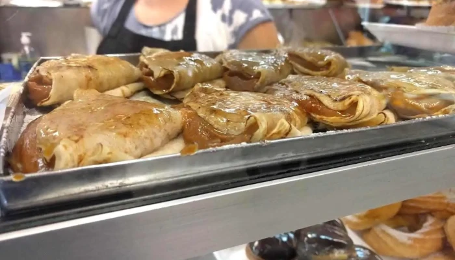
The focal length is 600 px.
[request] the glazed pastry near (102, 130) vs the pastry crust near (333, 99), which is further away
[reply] The pastry crust.
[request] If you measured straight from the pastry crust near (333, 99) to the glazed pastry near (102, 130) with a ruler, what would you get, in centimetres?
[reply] Around 20.7 cm.
